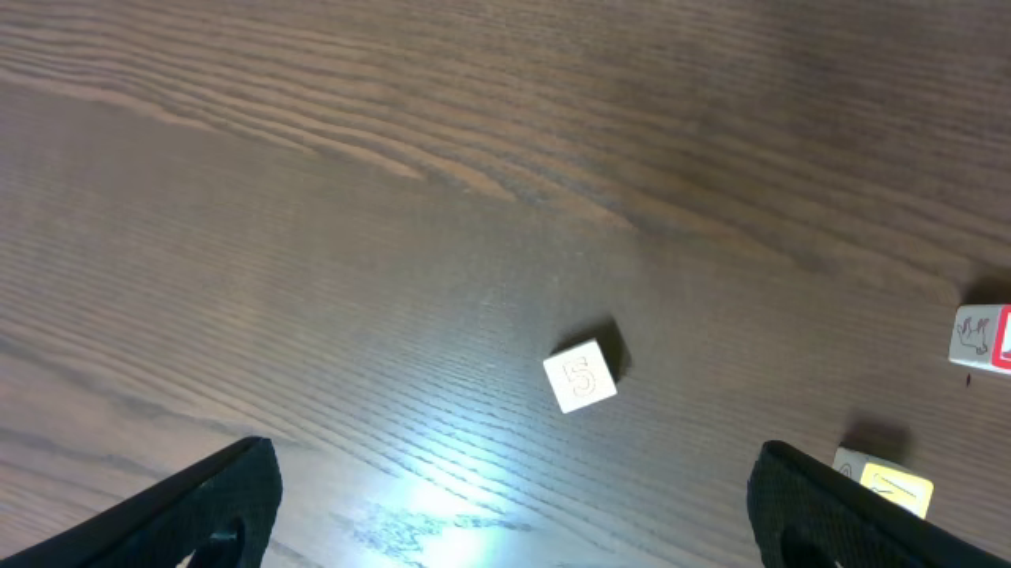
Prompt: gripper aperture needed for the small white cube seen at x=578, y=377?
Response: Maybe 30 mm.

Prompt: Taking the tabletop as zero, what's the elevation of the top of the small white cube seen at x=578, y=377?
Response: Its top is 30 mm up.

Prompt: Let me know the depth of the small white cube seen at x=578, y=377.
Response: About 270 mm.

